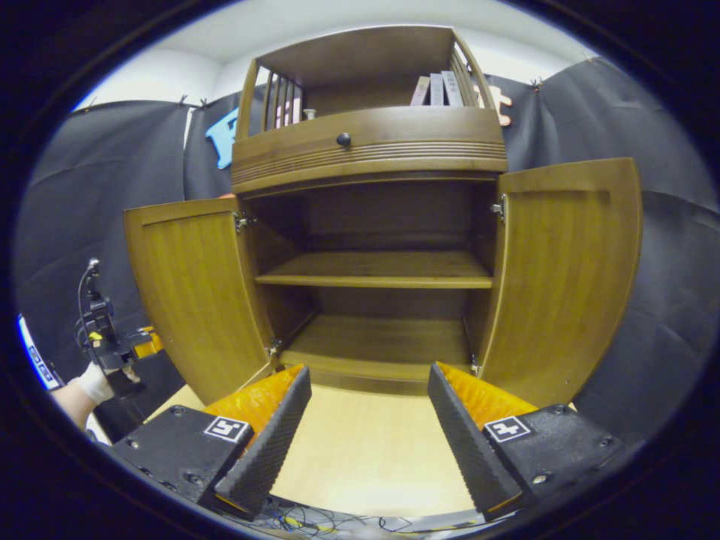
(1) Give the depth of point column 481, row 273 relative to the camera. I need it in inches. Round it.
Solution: Around 18 in.
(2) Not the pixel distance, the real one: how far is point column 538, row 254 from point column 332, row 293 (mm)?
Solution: My estimate is 753 mm.
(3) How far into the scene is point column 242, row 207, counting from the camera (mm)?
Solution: Its depth is about 485 mm.
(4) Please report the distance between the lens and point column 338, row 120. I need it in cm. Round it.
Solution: Its depth is about 36 cm.
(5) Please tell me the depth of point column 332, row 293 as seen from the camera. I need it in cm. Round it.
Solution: Its depth is about 91 cm.
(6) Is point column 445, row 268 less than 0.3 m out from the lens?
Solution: no
